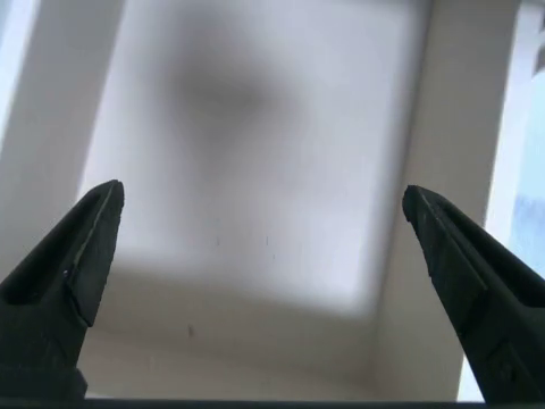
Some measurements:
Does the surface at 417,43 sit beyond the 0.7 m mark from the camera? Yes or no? no
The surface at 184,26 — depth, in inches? approx. 15.3 in
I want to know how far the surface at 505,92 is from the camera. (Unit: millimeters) approx. 267 mm
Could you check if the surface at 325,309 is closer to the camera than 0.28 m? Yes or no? no
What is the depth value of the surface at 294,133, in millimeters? approx. 398 mm
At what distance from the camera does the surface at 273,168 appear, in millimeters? approx. 392 mm
